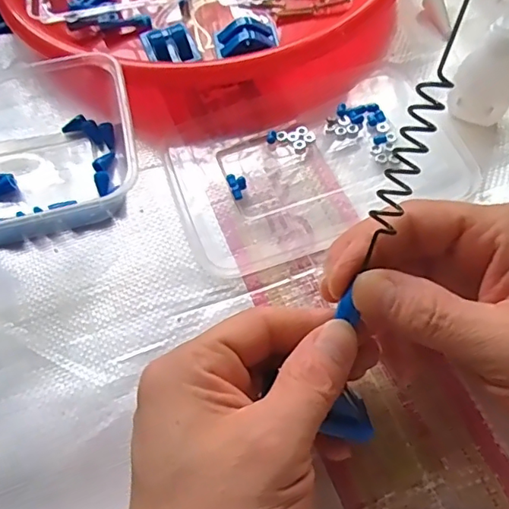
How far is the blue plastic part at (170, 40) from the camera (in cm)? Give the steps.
Edges: (141, 42), (194, 42)
Real span ≈ 3.6 cm
Span in the image = 194 - 141 = 53 px
Focal length ≈ 530 px
Depth = focal length · real span / span in the image = 530 · 3.6 / 53 = 36.0 cm
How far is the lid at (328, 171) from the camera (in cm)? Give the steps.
Edges: (181, 222), (458, 137)
Real span ≈ 17.2 cm
Span in the image = √((458 - 181)² + (222 - 137)²) = 290 px
Depth = focal length · real span / span in the image = 530 · 17.2 / 290 = 31.4 cm
